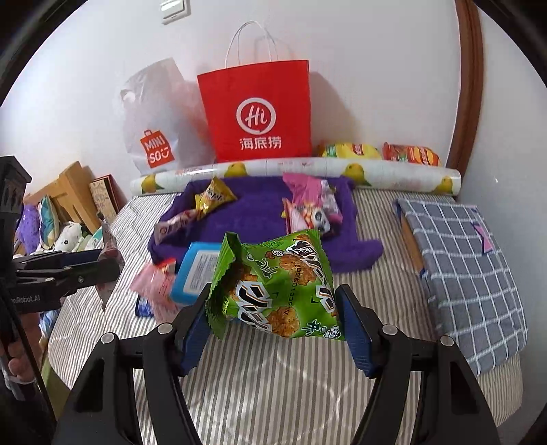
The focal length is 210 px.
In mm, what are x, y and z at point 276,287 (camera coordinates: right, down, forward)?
(-1, 25, 94)

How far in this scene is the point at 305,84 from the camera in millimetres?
330

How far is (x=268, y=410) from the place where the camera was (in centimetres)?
16.8

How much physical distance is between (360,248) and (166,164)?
468 millimetres

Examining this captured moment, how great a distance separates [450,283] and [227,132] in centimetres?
50.3

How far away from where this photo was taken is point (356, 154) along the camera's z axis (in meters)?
0.457

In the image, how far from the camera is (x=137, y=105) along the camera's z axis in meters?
0.324

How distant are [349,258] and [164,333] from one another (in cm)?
24.3

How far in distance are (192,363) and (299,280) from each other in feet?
0.203

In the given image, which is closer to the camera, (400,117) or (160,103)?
(160,103)

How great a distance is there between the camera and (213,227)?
0.380 metres

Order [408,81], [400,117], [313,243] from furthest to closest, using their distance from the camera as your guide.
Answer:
1. [400,117]
2. [408,81]
3. [313,243]

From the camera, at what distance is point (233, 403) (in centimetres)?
17.4

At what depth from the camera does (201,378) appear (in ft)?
0.642

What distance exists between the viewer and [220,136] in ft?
1.413

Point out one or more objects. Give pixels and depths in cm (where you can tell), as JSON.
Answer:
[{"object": "green rice-cracker bag", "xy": [277, 284], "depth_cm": 9.5}, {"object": "blue box", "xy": [197, 270], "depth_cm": 24.1}, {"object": "folded checked cloth", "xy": [468, 267]}]

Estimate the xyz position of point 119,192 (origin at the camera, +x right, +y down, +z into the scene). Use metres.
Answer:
(-0.691, -0.175, 0.712)

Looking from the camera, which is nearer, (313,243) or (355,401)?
(313,243)
